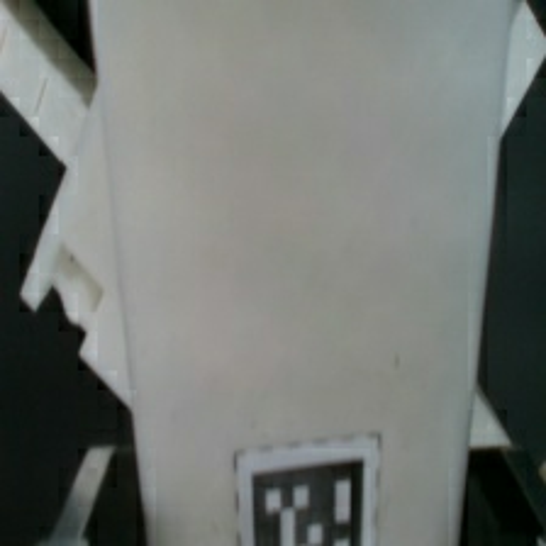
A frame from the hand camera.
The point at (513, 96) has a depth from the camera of 19cm.
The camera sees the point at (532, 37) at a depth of 19cm.
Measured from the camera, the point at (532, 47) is 19cm away.
